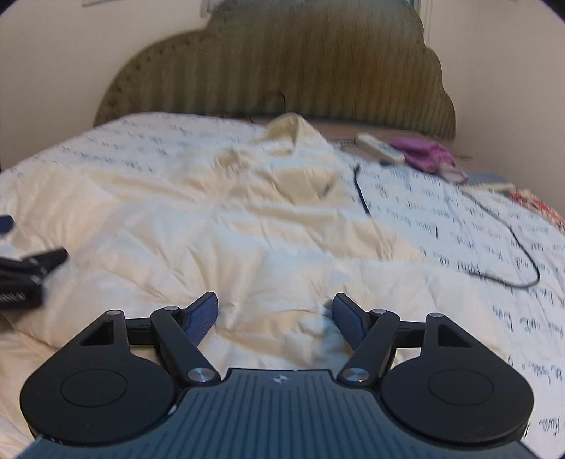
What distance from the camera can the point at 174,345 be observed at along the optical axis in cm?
6.9

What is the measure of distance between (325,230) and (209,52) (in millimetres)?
839

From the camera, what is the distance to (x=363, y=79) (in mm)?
1021

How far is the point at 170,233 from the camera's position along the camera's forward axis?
208mm

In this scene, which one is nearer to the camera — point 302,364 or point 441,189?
point 302,364

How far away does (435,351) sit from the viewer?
0.199 ft

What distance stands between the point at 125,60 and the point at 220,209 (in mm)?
826

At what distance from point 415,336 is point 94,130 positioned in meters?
0.72

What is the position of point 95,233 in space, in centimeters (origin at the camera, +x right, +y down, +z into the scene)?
(-15.9, -0.2, 18.9)

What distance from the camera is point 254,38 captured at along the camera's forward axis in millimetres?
748

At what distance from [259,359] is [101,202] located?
217mm

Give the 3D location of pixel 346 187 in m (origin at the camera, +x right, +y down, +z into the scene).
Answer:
(0.102, -0.074, 0.384)

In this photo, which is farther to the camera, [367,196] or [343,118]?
[343,118]

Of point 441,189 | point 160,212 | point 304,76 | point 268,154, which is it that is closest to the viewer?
point 160,212

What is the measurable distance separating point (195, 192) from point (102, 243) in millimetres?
122

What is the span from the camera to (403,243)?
0.762 ft

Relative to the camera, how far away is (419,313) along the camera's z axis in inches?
6.42

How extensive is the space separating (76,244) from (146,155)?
0.28 m

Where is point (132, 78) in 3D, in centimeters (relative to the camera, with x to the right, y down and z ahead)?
(-48.8, -52.6, 66.0)

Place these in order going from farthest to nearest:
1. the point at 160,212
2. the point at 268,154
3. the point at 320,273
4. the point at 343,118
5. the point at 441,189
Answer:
the point at 343,118, the point at 441,189, the point at 268,154, the point at 160,212, the point at 320,273

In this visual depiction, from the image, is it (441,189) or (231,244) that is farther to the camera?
(441,189)

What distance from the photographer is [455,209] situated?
38.6 centimetres

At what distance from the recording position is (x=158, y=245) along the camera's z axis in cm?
19.3
